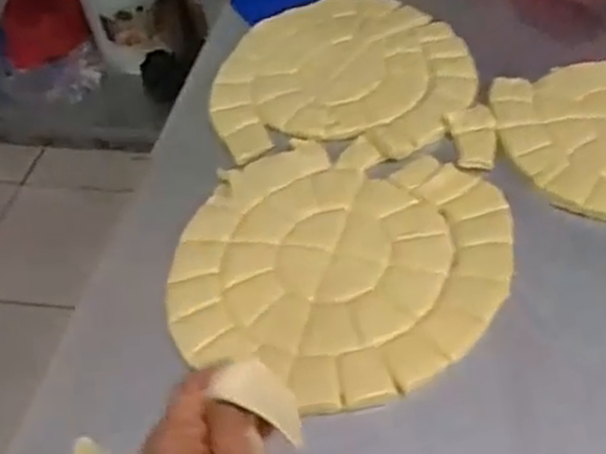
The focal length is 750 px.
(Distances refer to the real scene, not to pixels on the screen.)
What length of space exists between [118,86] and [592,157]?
1.836m

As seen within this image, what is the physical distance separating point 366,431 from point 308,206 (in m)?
0.258

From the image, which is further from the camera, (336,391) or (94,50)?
(94,50)

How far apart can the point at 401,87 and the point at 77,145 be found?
1.539 meters

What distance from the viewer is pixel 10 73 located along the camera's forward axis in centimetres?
235.9

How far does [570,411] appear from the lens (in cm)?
58.7

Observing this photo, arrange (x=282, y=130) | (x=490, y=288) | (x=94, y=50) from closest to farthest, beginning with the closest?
(x=490, y=288), (x=282, y=130), (x=94, y=50)

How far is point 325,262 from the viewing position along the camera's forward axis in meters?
0.710

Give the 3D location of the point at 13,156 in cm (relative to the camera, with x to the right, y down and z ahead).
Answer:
(-78.8, -19.3, 213.3)

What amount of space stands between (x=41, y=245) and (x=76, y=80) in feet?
1.801

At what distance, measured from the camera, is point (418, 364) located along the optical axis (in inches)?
24.40

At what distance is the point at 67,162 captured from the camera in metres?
2.195

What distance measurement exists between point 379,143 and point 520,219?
7.18 inches

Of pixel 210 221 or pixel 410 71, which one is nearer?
pixel 210 221

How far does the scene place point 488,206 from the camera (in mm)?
736

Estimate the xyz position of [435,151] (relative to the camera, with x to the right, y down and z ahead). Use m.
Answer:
(0.141, -0.080, 0.796)

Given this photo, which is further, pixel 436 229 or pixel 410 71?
pixel 410 71

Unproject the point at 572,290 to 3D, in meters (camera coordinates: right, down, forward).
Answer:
(0.242, 0.057, 0.659)

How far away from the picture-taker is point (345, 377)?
2.020 feet

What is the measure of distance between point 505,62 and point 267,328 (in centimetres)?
53.7

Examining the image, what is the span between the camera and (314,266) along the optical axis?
0.707m

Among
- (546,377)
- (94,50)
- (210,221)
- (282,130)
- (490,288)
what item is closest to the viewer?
(546,377)

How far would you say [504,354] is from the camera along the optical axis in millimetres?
621
